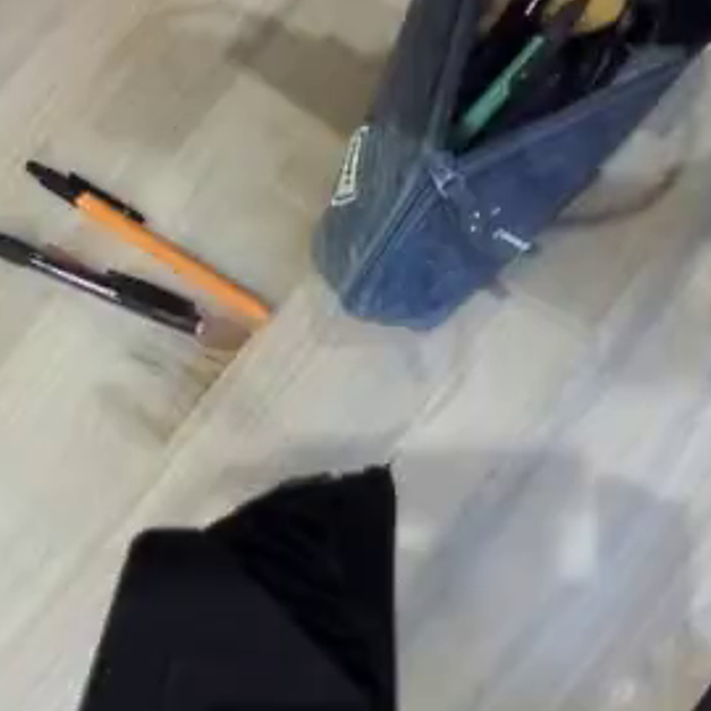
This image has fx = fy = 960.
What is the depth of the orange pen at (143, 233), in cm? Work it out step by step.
Actual span ~ 14.5 cm
Edge pixels: (29, 161), (269, 314)
Apparent span = sqrt((269 - 29)**2 + (314 - 161)**2) = 285 px
Distance from the camera = focal length * actual span / apparent span = 960 * 14.5 / 285 = 48.8 cm
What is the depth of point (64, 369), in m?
0.482
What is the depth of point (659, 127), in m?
0.502
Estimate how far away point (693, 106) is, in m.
0.504
